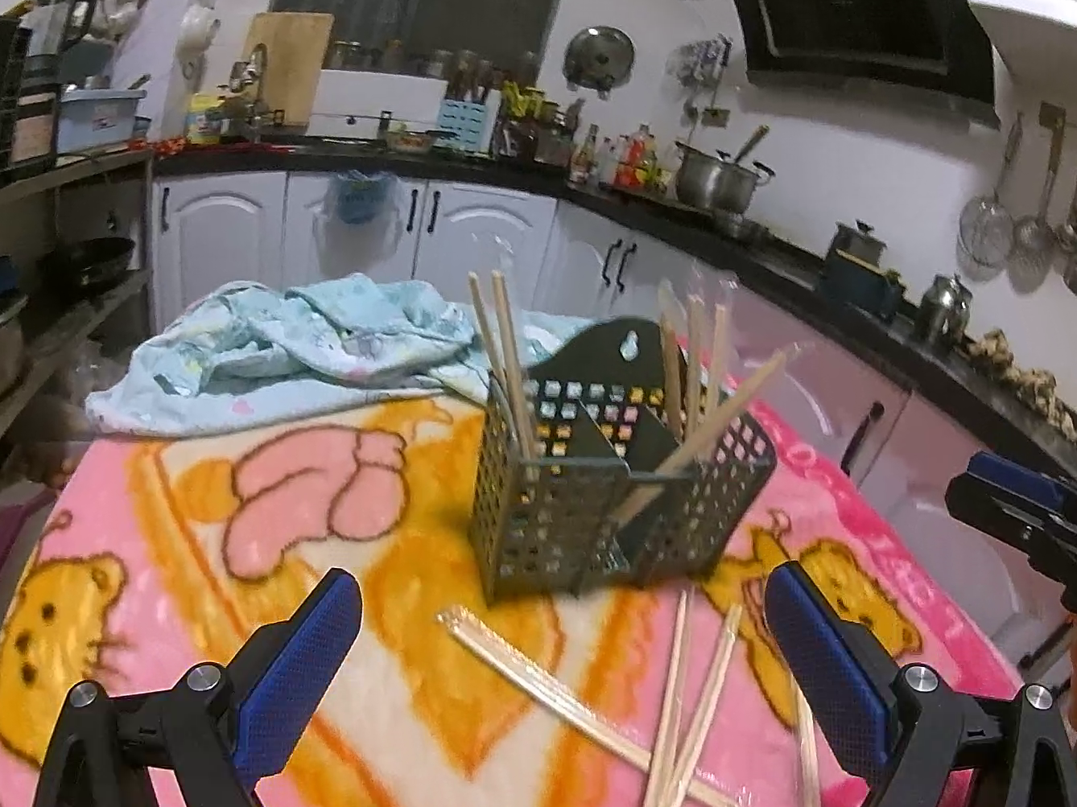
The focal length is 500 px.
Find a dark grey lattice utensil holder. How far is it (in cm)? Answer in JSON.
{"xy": [541, 529], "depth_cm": 26.8}
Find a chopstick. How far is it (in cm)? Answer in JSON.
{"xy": [465, 627], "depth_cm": 26.6}
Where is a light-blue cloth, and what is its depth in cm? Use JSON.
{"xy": [255, 355], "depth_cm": 38.9}
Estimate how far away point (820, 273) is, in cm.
100.0
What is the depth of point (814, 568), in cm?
38.6
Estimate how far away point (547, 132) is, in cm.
164.3
